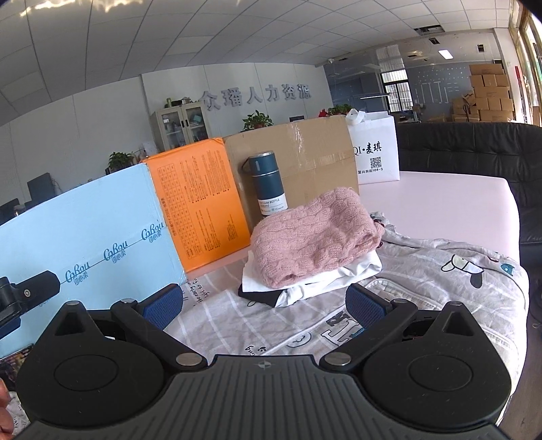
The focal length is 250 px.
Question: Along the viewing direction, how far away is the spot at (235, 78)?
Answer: Somewhere near 424.9 cm.

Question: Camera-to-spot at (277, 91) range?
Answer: It's 486.0 cm away.

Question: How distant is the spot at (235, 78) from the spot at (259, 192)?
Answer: 460.4 cm

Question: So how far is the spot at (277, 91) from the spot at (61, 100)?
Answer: roughly 419.3 cm

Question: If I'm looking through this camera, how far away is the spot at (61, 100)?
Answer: The camera is 259.9 cm from the spot at (61, 100).

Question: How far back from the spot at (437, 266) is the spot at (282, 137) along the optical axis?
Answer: 34.2 cm behind.

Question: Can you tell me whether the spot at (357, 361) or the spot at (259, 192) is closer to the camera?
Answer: That would be the spot at (357, 361).

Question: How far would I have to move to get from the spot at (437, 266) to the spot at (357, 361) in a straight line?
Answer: Close to 34.2 cm.

